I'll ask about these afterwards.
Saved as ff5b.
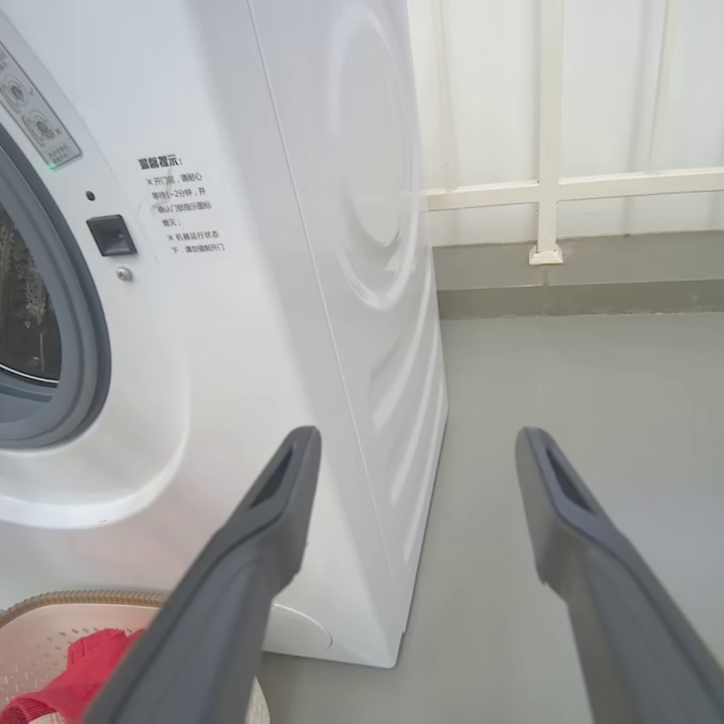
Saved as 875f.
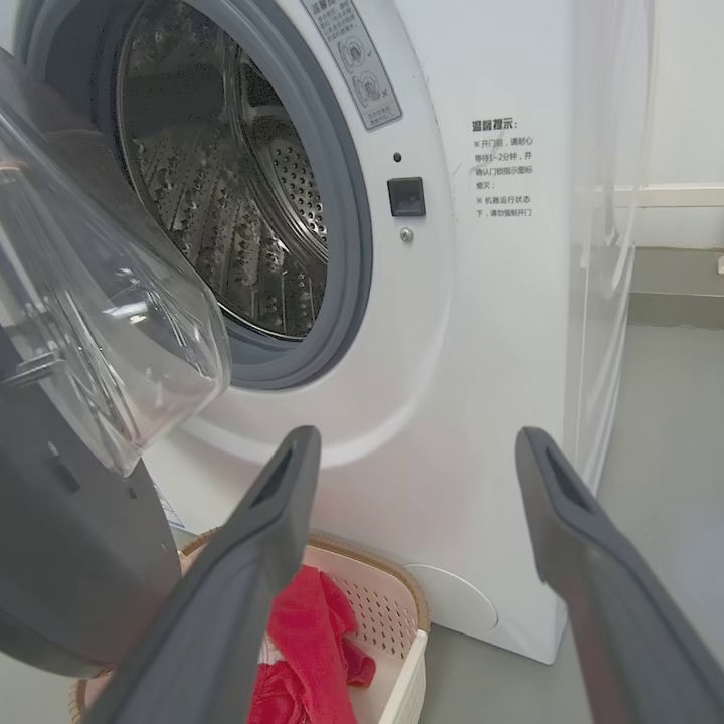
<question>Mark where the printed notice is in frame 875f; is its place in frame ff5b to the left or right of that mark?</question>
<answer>Left.</answer>
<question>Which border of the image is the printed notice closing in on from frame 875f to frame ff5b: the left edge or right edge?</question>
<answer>Left edge.</answer>
